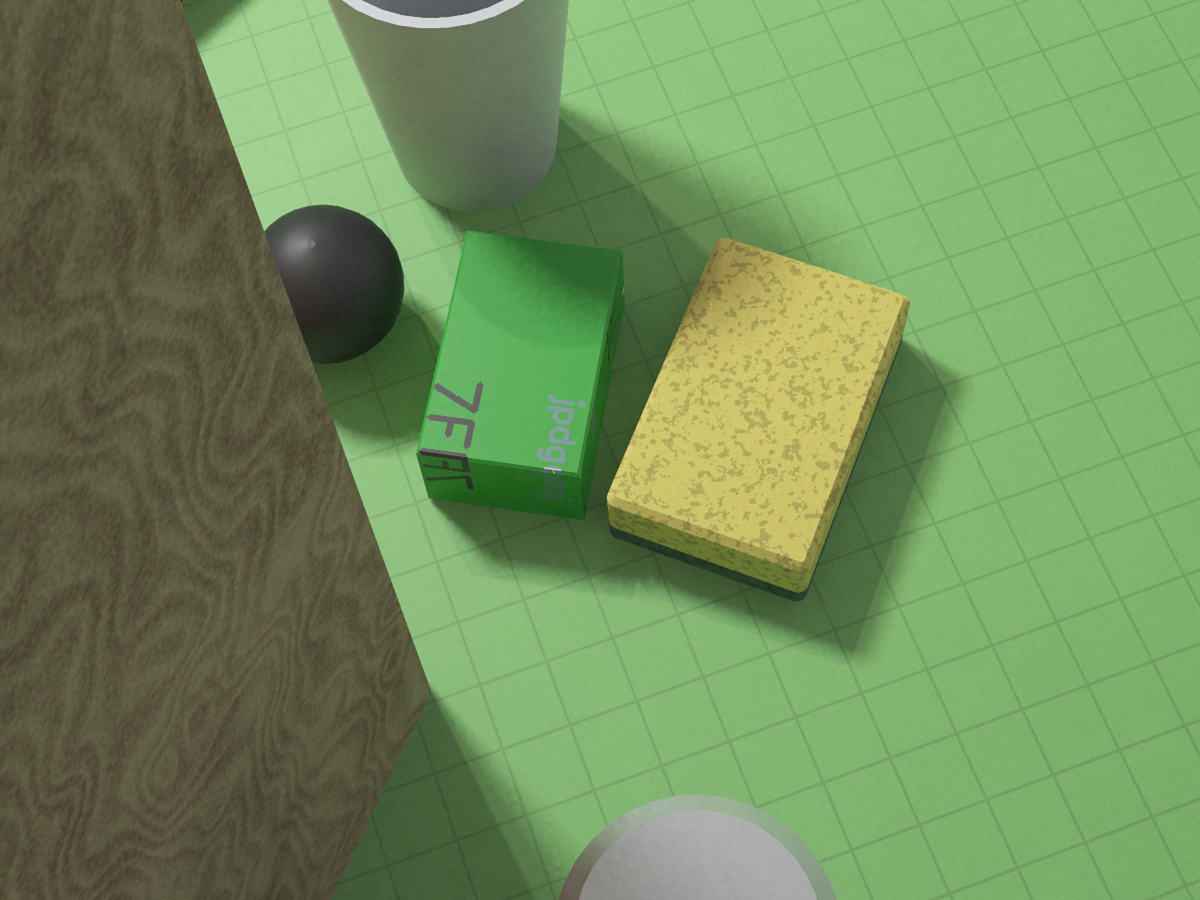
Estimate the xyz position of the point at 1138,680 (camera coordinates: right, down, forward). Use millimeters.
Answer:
(139, 60, 514)

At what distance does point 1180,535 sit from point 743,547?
12.1 centimetres

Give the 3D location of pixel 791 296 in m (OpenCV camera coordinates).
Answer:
(0.052, -0.041, 0.536)

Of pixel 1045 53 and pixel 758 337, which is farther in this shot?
pixel 1045 53

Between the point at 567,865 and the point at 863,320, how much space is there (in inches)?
6.43

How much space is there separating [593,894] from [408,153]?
10.23 inches

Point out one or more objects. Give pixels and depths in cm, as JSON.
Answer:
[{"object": "box", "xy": [523, 375], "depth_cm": 52.2}, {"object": "ball", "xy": [337, 279], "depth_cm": 52.5}]

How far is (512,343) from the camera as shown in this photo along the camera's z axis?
20.71 inches

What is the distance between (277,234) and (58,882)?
0.799 ft

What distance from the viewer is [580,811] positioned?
0.504 metres

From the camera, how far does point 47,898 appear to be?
32.1 cm

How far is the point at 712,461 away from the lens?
0.516 metres

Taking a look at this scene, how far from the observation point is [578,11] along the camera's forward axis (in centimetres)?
60.8

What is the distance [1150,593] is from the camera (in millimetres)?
523

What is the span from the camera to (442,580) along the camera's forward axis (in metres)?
0.532

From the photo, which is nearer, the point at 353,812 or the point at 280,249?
the point at 353,812

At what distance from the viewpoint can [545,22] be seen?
505 millimetres

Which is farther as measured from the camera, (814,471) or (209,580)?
(814,471)
